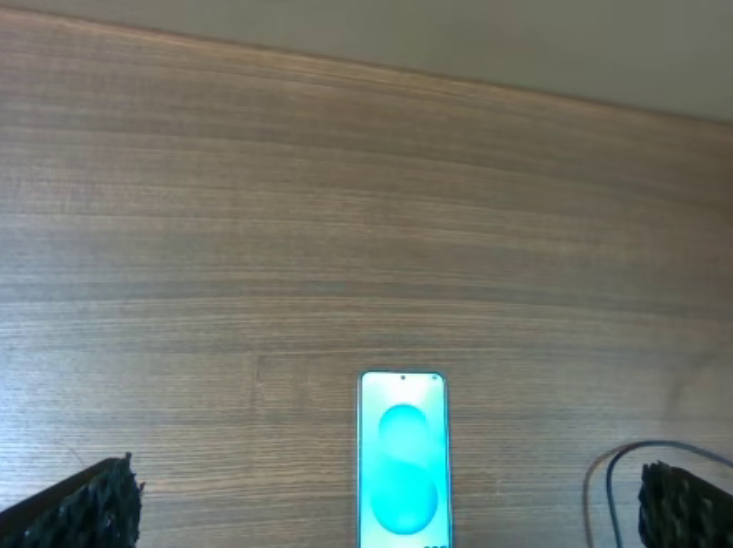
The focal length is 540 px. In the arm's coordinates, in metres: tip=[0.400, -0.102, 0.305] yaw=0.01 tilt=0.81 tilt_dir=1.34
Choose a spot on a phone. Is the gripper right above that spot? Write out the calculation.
Phone: pixel (404, 434)
Spot straight below the gripper: (289, 484)
Error right in the image ≈ 0.084 m
Error up in the image ≈ 0.037 m
Image right, in the arm's axes = (cos(yaw), sin(yaw)) = (cos(0.01), sin(0.01)) = (1.000, 0.010)
Image up, in the arm's axes = (-sin(yaw), cos(yaw)) = (-0.010, 1.000)
Move = error right × image right + error up × image up = 0.084 × (1.000, 0.010) + 0.037 × (-0.010, 1.000) = (0.084, 0.038) m
New position = tip + move = (0.400, -0.102) + (0.084, 0.038) = (0.484, -0.064) m
Distance to move = √(0.084² + 0.038²) = 0.092 m
Lined up (within 0.02 m)? 0.092 ≥ 0.02, so no
